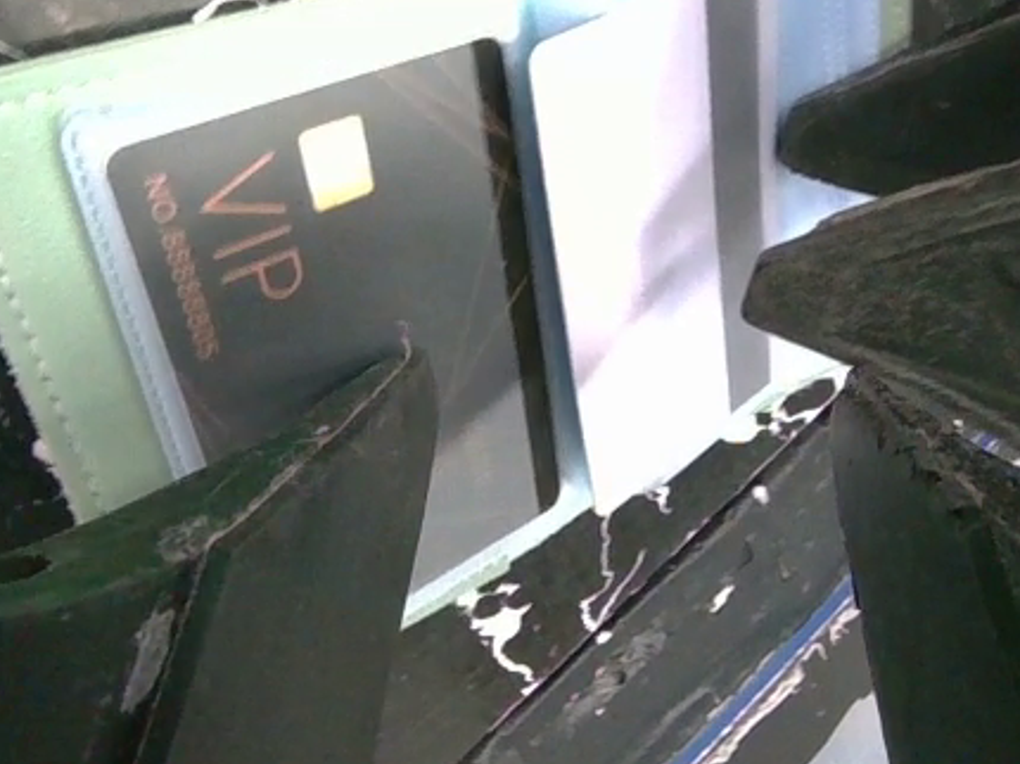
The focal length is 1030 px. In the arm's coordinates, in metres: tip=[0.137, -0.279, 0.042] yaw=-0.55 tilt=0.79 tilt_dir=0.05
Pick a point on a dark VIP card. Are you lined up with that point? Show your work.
Dark VIP card: at (321, 212)
Spot straight below the gripper: (548, 329)
Error right in the image ≈ -0.031 m
Error up in the image ≈ 0.028 m
Image right, in the arm's axes = (cos(yaw), sin(yaw)) = (cos(-0.55), sin(-0.55)) = (0.853, -0.523)
Image up, in the arm's axes = (-sin(yaw), cos(yaw)) = (0.523, 0.853)
Move = error right × image right + error up × image up = -0.031 × (0.853, -0.523) + 0.028 × (0.523, 0.853) = (-0.012, 0.040) m
Goal = tip + move = (0.137, -0.279) + (-0.012, 0.040) = (0.125, -0.239) m
Length of the move = √((-0.012)² + 0.040²) = 0.042 m
Lined up (within 0.02 m)? 0.042 ≥ 0.02, so no
